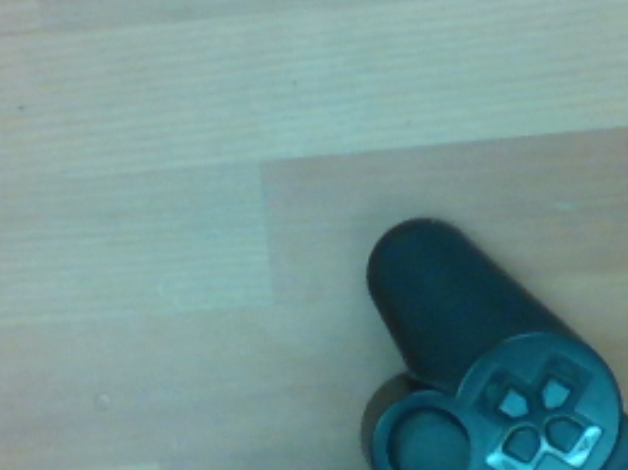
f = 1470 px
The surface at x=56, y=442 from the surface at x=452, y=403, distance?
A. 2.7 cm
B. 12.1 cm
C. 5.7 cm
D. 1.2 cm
B
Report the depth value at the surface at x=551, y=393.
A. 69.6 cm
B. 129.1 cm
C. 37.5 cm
C
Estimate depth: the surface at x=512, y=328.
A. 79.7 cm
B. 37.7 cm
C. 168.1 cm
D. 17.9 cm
B
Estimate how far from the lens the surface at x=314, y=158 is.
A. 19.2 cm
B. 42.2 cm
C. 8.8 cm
B
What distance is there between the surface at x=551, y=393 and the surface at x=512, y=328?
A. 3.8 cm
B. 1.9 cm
B
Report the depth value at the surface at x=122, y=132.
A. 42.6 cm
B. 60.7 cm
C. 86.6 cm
A
